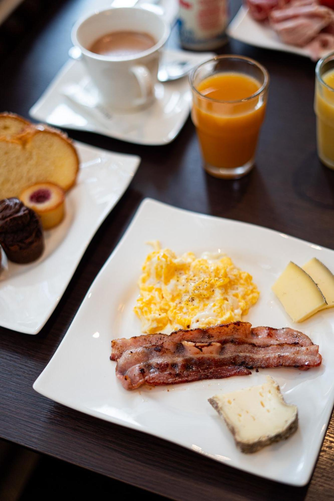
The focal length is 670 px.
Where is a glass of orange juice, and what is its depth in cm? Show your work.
Pixel: (228, 112)
Edges: (226, 177), (230, 56)
Size in the image = √((230 − 226)² + (177 − 56)²) = 121 px
Physical size ≈ 11.1 cm
Distance from the camera = focal length × physical size ÷ size in the image = 670 × 11.1 ÷ 121 = 61.5 cm
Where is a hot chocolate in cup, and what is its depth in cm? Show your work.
Pixel: (126, 64)
Edges: (116, 8), (130, 110)
Size in the image = √((130 − 116)² + (110 − 8)²) = 103 px
Physical size ≈ 10.4 cm
Distance from the camera = focal length × physical size ÷ size in the image = 670 × 10.4 ÷ 103 = 67.7 cm
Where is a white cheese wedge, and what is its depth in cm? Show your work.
Pixel: (256, 415)
Edges: (208, 400), (297, 423)
Size in the image = √((297 − 208)² + (423 − 400)²) = 92 px
Physical size ≈ 6.5 cm
Distance from the camera = focal length × physical size ÷ size in the image = 670 × 6.5 ÷ 92 = 47.3 cm
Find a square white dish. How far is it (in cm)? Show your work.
Pixel: (121, 123)
Edges: (30, 108), (190, 104)
Size in the image = √((190 − 30)² + (108 − 104)²) = 160 px
Physical size ≈ 16.5 cm
Distance from the camera = focal length × physical size ÷ size in the image = 670 × 16.5 ÷ 160 = 69.1 cm
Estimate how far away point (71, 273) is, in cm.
56.9
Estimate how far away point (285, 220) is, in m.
0.608
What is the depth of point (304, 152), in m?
0.655
